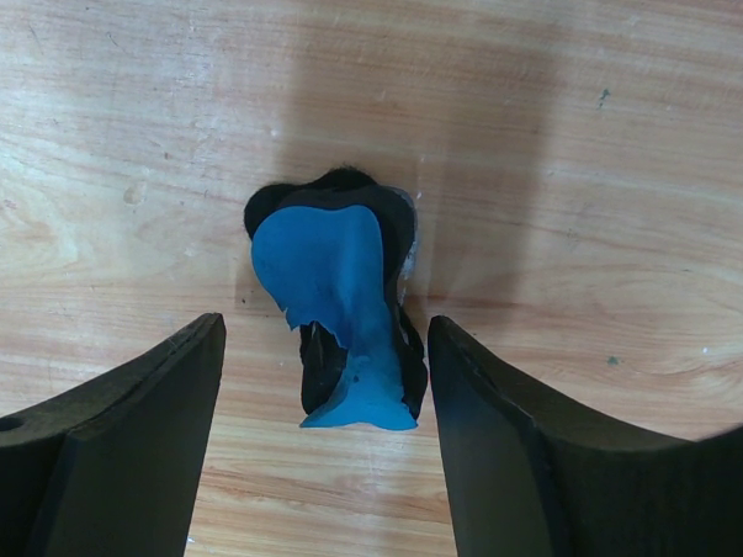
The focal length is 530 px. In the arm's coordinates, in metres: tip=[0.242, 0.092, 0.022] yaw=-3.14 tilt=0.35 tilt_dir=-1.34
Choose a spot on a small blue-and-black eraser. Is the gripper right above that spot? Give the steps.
Small blue-and-black eraser: pixel (341, 298)
Going straight down, the gripper lands at: (326, 327)
Error right in the image ≈ 0.006 m
Error up in the image ≈ 0.022 m
Image right, in the arm's axes = (cos(yaw), sin(yaw)) = (cos(-3.14), sin(-3.14)) = (-1.000, -0.002)
Image up, in the arm's axes = (-sin(yaw), cos(yaw)) = (0.002, -1.000)
Move = error right × image right + error up × image up = 0.006 × (-1.000, -0.002) + 0.022 × (0.002, -1.000) = (-0.006, -0.022) m
Target = tip + move = (0.242, 0.092) + (-0.006, -0.022) = (0.236, 0.070) m
Distance to move = √((-0.006)² + (-0.022)²) = 0.023 m
Lined up (within 0.02 m)? 0.023 ≥ 0.02, so no
